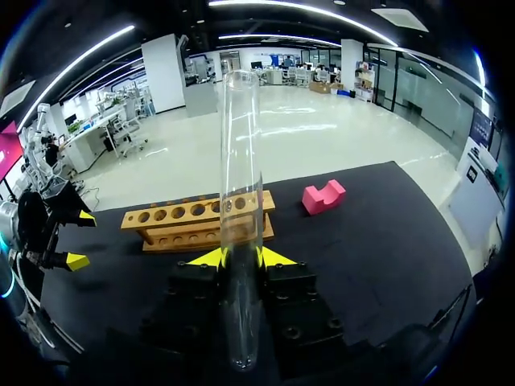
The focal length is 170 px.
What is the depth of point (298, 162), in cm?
190.8
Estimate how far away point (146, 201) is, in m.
1.552
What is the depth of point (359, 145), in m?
2.155
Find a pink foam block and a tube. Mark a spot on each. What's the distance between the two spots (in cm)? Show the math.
Pink foam block: at (317, 201), depth ~ 28.7 cm
Tube: at (242, 181), depth ~ 9.5 cm
Offset across the image ~ 13.1 cm
Depth offset = 28.7 - 9.5 = 19.2 cm
Distance = sqrt(offset across the image**2 + depth offset**2) = sqrt(13.1**2 + 19.2**2) = 23.2 cm
